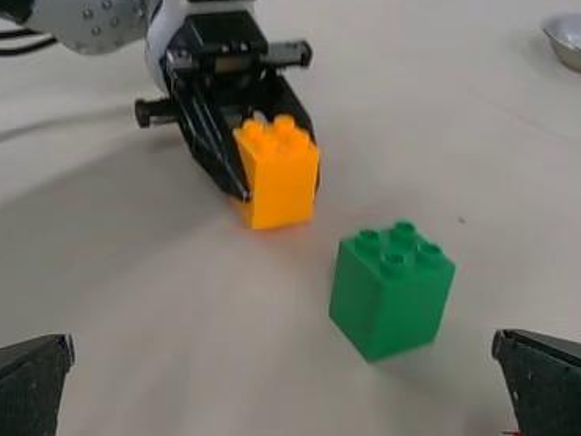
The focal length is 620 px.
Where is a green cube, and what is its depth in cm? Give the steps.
Pixel: (394, 276)
Opposite edges: (380, 359), (403, 221)
Span in pixels = √((403 - 380)² + (359 - 221)²) = 140 px
True span ≈ 5.3 cm
Depth = focal length × true span / span in pixels = 620 × 5.3 / 140 = 23.5 cm
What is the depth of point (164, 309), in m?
0.256
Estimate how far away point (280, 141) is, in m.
0.288
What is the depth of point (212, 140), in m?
0.302
